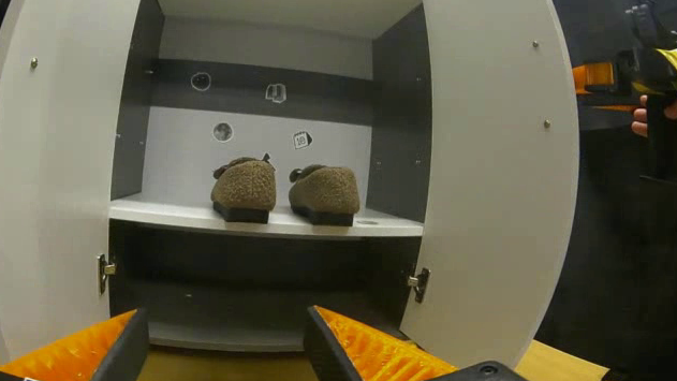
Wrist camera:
[INFO] farther of pixel x=111, y=334 and the shoe cabinet near x=266, y=94: the shoe cabinet near x=266, y=94
[INFO] more distant of pixel x=43, y=110 / pixel x=99, y=180: pixel x=99, y=180
[INFO] camera range to pixel x=18, y=222: 165 millimeters
[INFO] pixel x=485, y=357 z distance from camera: 345 millimeters
[INFO] pixel x=383, y=31 z-depth: 667 millimeters
[INFO] viewer distance to pixel x=103, y=50: 283 millimeters
